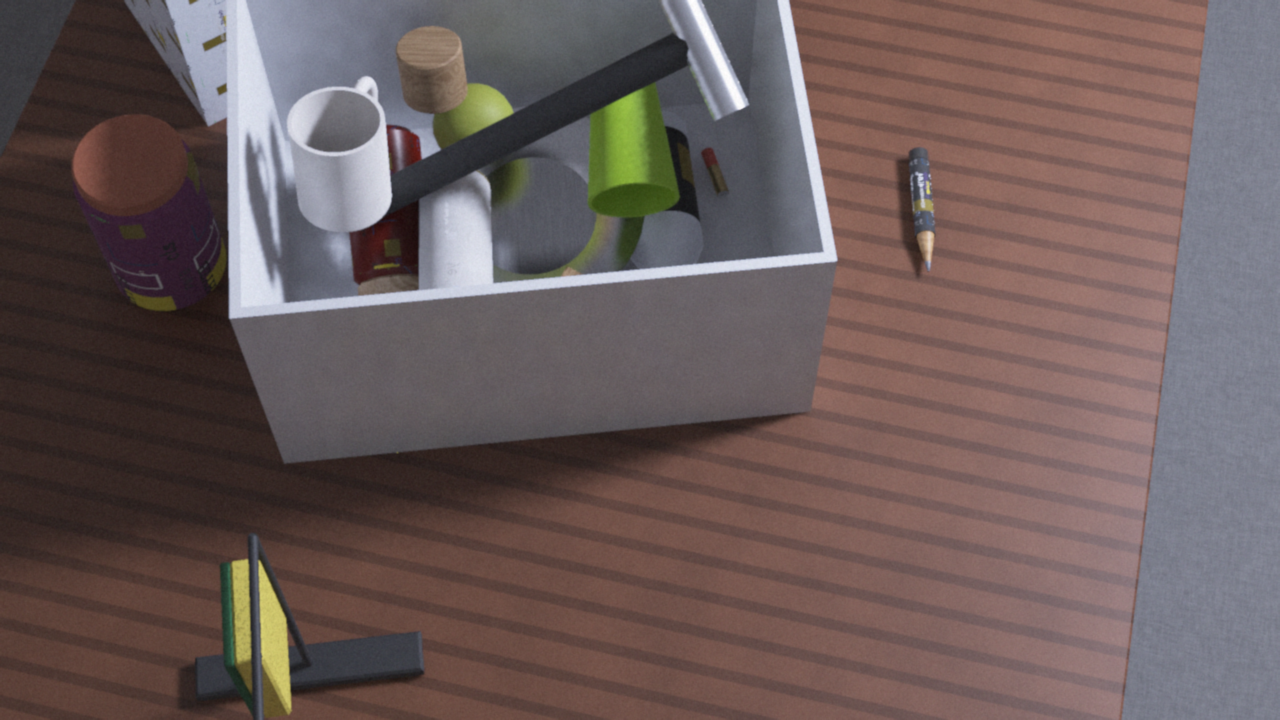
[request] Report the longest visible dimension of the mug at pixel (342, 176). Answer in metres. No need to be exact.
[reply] Estimated 0.1 m.
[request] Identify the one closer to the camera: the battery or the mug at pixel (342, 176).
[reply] The mug, by the look of it.
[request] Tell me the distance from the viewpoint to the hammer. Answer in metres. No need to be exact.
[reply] I'd estimate 1.3 m.
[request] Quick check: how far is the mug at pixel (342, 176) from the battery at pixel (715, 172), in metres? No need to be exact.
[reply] It comes to 0.4 m.
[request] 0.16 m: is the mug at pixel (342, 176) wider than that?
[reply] no
